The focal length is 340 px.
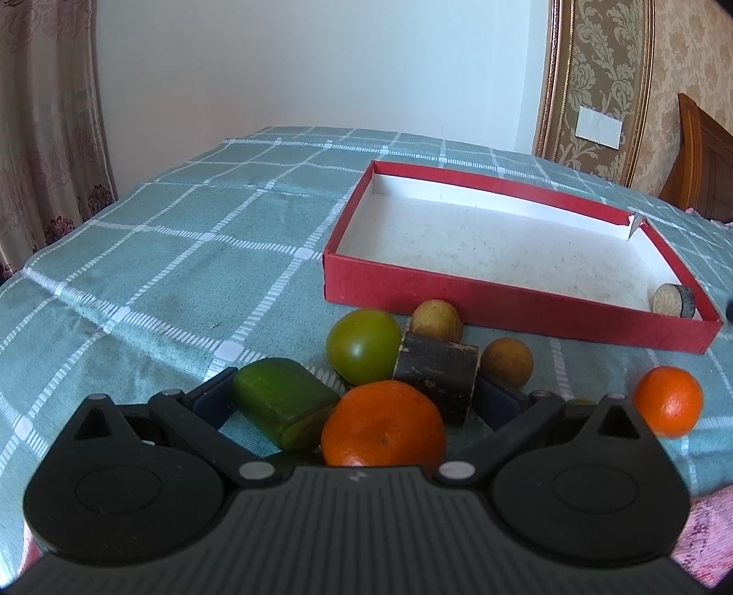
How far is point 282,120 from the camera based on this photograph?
0.795 metres

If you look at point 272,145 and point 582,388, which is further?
point 272,145

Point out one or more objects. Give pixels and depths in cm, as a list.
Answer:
- teal checked cloth [183, 256]: 24.4 cm
- smooth green round fruit [364, 351]: 14.3 cm
- white floor [501, 242]: 27.4 cm

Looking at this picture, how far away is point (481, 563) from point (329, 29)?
925 mm

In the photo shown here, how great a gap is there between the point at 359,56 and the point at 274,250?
710 mm

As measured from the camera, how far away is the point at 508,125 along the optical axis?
80.2 centimetres

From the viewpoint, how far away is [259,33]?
64.9cm

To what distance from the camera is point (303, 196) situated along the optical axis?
342mm

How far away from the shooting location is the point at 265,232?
0.278 meters

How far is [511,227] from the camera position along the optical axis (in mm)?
299

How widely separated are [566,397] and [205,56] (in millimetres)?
980

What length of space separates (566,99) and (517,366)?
0.876 meters

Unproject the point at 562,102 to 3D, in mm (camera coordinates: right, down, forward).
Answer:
(528, -485, 664)

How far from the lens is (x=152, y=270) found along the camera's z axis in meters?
0.227

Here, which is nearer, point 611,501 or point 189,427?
point 611,501

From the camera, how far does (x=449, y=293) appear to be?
0.584 ft

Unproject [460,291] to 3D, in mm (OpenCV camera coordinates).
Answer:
(55, 1, 176)

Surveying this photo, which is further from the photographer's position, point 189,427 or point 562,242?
point 562,242
